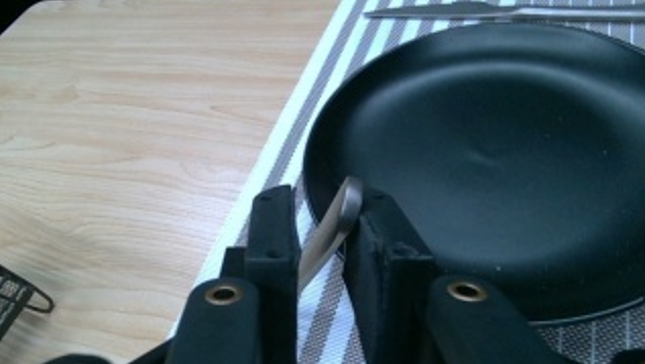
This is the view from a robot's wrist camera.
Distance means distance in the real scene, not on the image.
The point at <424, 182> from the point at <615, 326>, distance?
About 115 mm, straight-line.
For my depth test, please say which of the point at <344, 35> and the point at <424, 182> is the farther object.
The point at <344, 35>, I'd say.
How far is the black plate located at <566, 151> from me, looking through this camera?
It's 263 mm away.
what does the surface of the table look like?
it has a light wood grain look.
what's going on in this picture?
a black gripper is holding a metal utensil next to a dark round plate on a placemat, with another piece of cutlery lying behind the plate.
